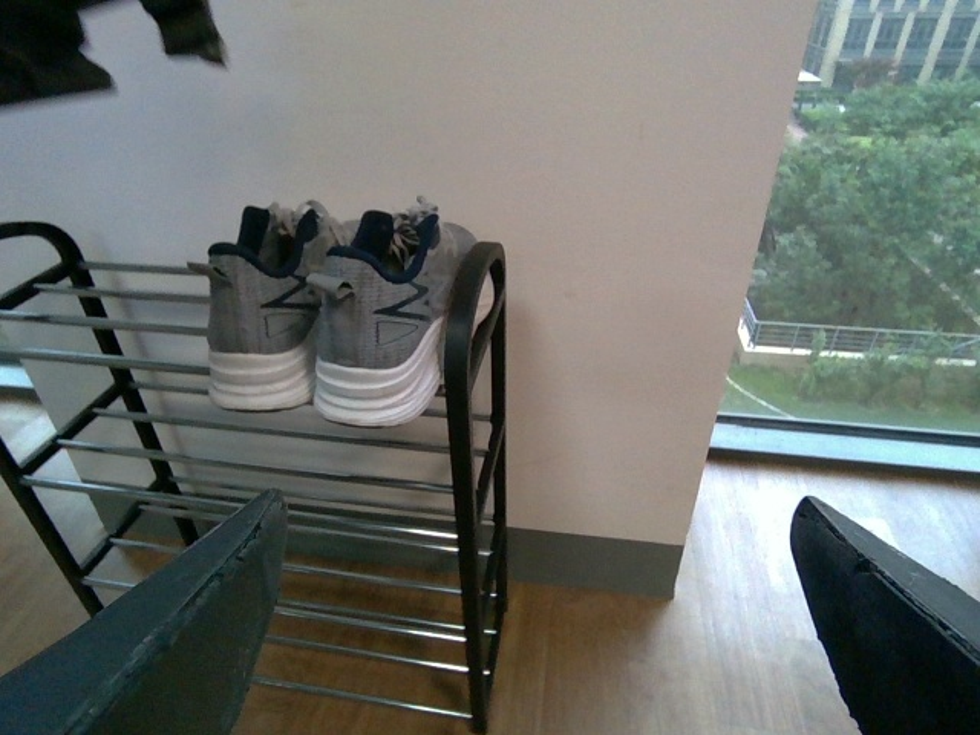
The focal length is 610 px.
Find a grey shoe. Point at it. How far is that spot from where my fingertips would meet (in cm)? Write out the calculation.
Where the fingertips would meet: pixel (538, 511), depth ≈ 10.0 cm
Grey shoe: pixel (264, 302), depth ≈ 41.1 cm
Forward = object depth − fingertip depth = 41.1 − 10.0 = 31.1 cm
Right of the fingertips ≈ -16.1 cm
Down from the fingertips ≈ -7.1 cm
Total distance = √(forward² + right² + down²) = √(31.1² + (-16.1)² + (-7.1)²) = 35.7 cm
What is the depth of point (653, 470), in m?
0.708
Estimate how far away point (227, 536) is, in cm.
8.4
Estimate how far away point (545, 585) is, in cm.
90.6
